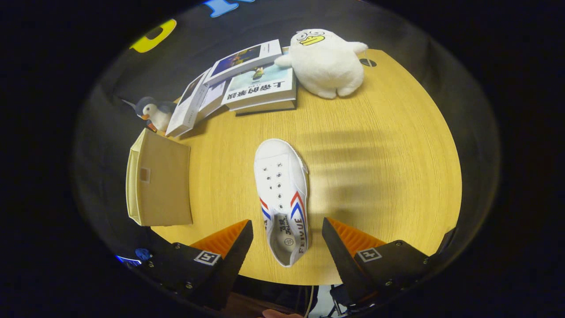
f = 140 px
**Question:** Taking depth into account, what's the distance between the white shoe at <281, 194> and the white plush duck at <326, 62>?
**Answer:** Approx. 27 centimeters

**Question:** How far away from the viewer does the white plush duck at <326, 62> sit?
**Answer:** Approx. 19 centimeters

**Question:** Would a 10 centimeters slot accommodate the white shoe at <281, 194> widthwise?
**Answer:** Yes

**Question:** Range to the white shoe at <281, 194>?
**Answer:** Approx. 22 centimeters

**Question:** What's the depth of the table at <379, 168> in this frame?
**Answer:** Approx. 23 centimeters

